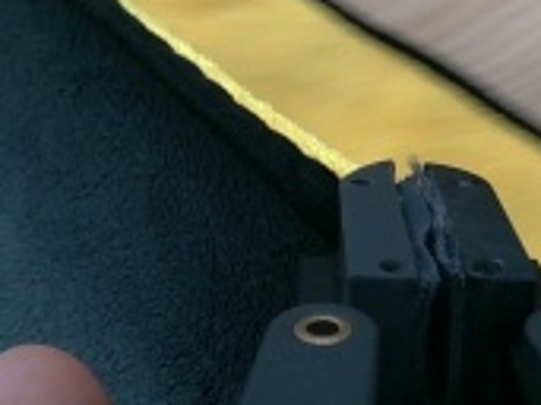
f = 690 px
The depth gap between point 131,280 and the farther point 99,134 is 3.5cm.
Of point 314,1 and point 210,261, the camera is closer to point 210,261.
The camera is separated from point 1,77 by 26.3cm.
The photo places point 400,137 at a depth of 24.1cm.
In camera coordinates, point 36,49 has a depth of 26.9cm.
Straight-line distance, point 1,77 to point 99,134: 5.1cm.
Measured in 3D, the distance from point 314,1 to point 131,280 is 15.2cm.
